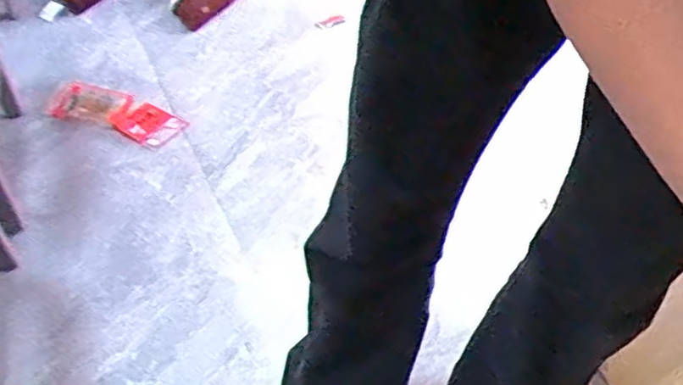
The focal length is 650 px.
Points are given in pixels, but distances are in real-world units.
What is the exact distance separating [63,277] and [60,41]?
603 mm

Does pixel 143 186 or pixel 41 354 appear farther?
pixel 143 186

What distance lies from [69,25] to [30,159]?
1.209 feet

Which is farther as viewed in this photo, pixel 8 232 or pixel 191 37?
pixel 191 37

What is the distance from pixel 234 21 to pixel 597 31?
1332mm

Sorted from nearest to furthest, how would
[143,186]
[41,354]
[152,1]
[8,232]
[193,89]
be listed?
[41,354], [8,232], [143,186], [193,89], [152,1]

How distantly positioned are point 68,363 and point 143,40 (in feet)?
2.59

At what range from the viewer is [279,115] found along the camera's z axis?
135.3 centimetres

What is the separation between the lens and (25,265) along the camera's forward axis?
1061 millimetres

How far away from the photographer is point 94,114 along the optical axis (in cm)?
131.7

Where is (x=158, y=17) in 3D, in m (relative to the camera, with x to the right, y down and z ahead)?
(-0.431, -0.413, 1.531)

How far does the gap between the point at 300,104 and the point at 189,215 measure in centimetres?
35.1

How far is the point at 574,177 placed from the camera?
585mm

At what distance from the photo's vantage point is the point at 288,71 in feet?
4.74

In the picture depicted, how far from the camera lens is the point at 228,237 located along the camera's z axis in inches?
44.68

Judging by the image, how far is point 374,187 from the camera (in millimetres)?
588

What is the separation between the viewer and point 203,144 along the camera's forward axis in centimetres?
130.0

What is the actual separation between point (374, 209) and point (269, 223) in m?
0.57

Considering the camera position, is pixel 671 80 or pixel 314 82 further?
pixel 314 82

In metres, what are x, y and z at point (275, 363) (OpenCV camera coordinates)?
(-0.100, 0.260, 0.988)

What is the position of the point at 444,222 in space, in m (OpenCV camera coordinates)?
(0.104, 0.030, 0.652)

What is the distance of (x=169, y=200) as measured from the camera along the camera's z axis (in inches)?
47.31

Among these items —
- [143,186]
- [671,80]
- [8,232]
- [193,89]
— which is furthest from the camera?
[193,89]
